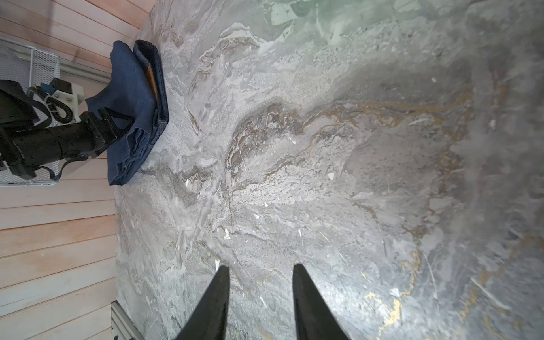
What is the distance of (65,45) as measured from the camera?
54.3 centimetres

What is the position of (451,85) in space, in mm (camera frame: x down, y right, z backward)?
(-46, 116, -114)

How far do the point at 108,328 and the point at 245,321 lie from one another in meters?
0.727

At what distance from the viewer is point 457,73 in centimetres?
11.3

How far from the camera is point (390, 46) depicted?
134 mm

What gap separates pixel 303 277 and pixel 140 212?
490 mm

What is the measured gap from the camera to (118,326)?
0.581 meters

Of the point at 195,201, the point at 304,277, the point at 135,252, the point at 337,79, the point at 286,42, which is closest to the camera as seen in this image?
the point at 304,277

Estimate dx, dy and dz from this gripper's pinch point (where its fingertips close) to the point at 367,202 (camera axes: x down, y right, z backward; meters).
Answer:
(-0.025, 0.082, -0.049)

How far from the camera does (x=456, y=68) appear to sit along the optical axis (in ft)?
0.371

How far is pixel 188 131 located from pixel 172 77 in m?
0.117

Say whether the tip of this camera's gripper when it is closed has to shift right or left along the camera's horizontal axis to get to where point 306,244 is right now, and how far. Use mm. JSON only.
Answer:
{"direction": "right", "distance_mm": 44}

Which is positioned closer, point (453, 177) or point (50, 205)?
point (453, 177)

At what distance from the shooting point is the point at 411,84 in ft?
0.415

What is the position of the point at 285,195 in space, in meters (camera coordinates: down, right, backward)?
(0.027, 0.026, -0.191)

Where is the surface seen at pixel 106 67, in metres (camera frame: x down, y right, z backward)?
(-0.313, -0.513, -0.641)

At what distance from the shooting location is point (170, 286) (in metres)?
0.355

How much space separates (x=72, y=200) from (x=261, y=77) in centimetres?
73.9

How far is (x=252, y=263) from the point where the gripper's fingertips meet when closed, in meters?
0.135

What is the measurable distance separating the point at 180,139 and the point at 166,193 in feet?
0.356

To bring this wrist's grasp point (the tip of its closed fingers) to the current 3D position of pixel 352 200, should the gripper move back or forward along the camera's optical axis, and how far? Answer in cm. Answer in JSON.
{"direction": "forward", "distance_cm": 5.5}

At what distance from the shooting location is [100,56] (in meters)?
0.592

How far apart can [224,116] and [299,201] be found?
14.7cm

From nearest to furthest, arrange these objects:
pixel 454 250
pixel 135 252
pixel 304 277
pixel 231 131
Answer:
pixel 304 277
pixel 454 250
pixel 231 131
pixel 135 252

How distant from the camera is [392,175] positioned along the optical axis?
133 mm

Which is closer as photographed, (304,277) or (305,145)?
(304,277)
